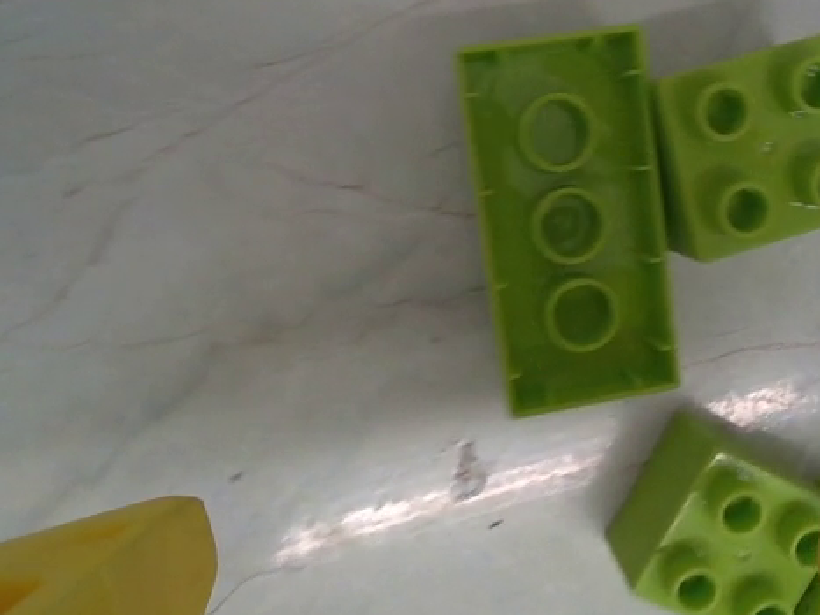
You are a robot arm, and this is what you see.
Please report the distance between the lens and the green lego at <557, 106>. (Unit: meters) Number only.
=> 0.117
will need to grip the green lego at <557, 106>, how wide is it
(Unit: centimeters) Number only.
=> 3.1
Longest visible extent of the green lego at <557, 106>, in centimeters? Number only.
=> 6.3
